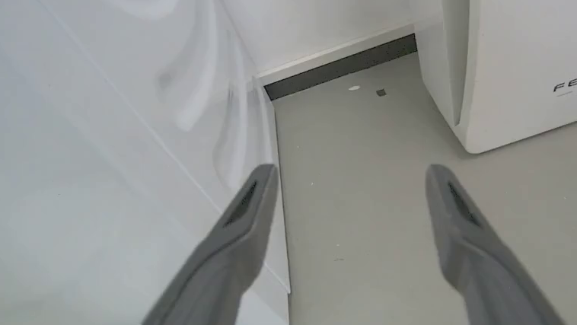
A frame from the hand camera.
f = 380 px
**Compute the depth of the spot at 318,167 in camera coordinates.
a: 65.3 cm
b: 45.5 cm
c: 22.1 cm
d: 31.7 cm**
a

**Compute the depth of the spot at 490,282 in camera coordinates.
a: 7.1 cm
b: 3.1 cm
c: 4.7 cm
d: 10.9 cm**
a

**Compute the depth of the spot at 40,154 in camera coordinates.
a: 8.4 cm
b: 14.2 cm
c: 23.8 cm**
c

**Compute the depth of the spot at 353,226 in camera coordinates.
a: 26.3 cm
b: 54.3 cm**
b

**Compute the depth of the spot at 505,286 in camera coordinates.
a: 6.9 cm
b: 4.1 cm
c: 2.4 cm**
a

